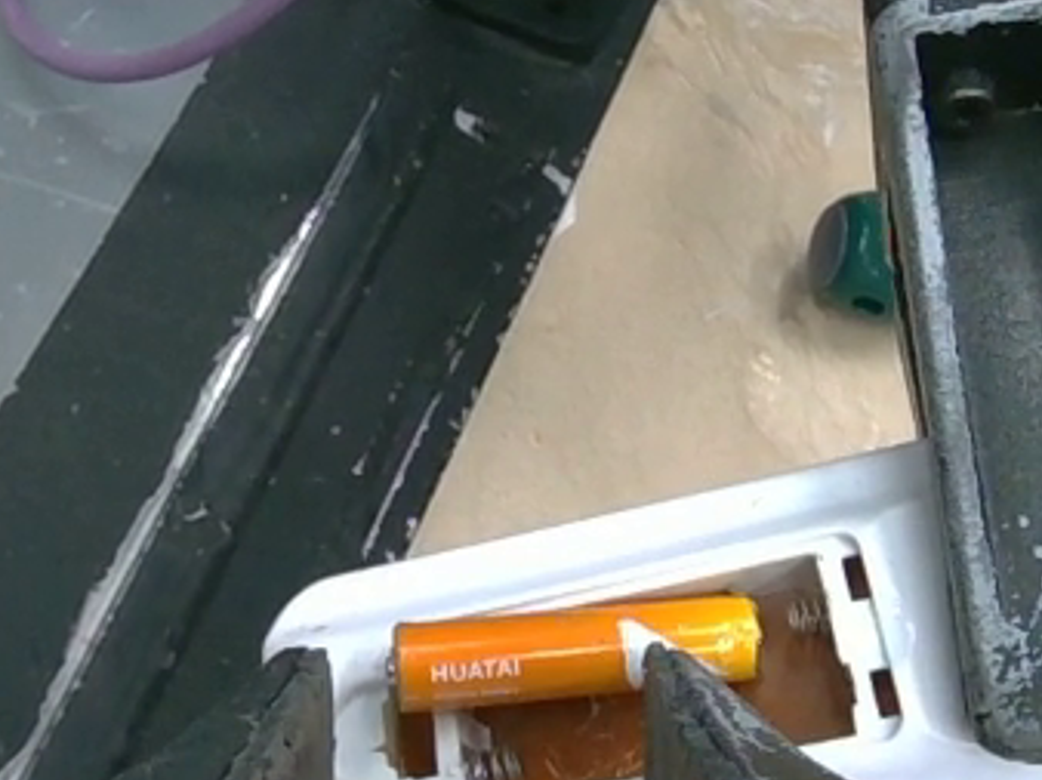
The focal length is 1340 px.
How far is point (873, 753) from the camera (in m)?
0.143
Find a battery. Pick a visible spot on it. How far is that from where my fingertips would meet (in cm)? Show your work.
Where the fingertips would meet: pixel (488, 681), depth ≈ 14.8 cm
Battery: pixel (494, 658), depth ≈ 15.5 cm
Ahead = object depth - fingertip depth = 15.5 - 14.8 = 0.7 cm
Right of the fingertips ≈ 0.1 cm
Down from the fingertips ≈ -0.1 cm
Total distance = √(ahead² + right² + down²) = √(0.7² + 0.1² + (-0.1)²) = 0.7 cm
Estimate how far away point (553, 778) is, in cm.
15.9
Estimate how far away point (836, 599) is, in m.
0.151
